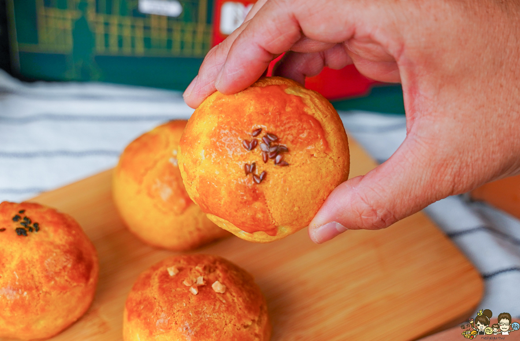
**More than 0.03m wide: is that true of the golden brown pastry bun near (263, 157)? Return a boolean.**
true

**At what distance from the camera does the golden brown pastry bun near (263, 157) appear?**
0.225m

